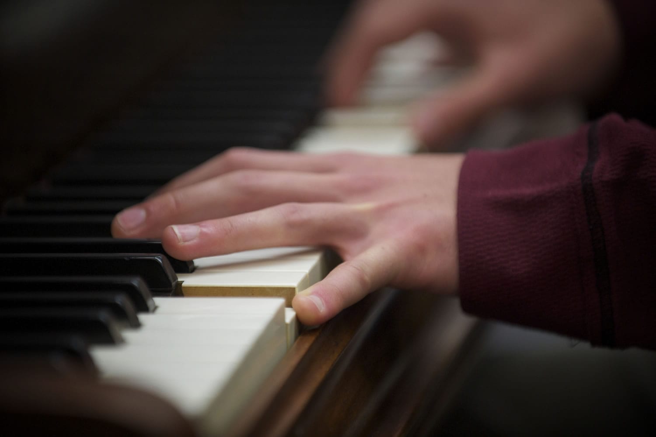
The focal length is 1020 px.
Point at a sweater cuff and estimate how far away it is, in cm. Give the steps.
Position in the image: (527, 237)
Endpoints: (517, 148), (536, 326)
Span in pixels = √((536 - 517)² + (326 - 148)²) = 179 px
Actual span ≈ 9.5 cm
Depth = focal length × actual span / span in pixels = 1020 × 9.5 / 179 = 54.1 cm
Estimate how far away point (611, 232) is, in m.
0.53
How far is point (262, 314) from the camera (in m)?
0.47
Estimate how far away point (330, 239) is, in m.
0.55
